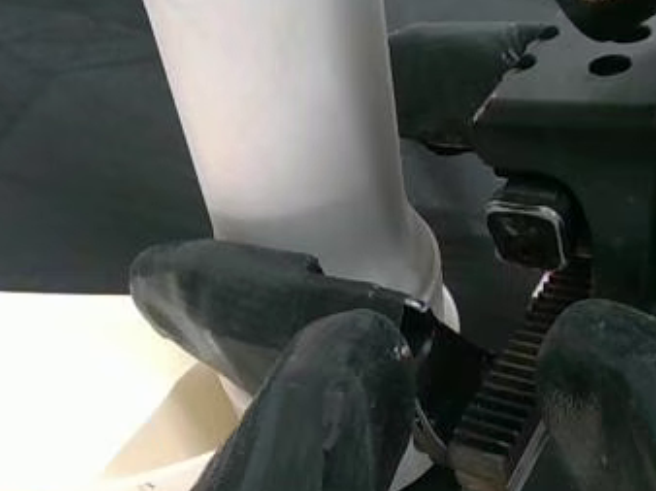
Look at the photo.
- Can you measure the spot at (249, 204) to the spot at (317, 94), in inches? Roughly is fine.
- About 1 in.
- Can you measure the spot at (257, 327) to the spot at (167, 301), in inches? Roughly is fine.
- About 1 in.
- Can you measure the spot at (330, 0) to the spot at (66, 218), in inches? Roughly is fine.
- About 6 in.
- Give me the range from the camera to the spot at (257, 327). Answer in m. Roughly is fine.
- It's 0.12 m away.
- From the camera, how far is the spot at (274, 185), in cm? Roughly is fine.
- About 14 cm from the camera.
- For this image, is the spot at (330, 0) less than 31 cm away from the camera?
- yes
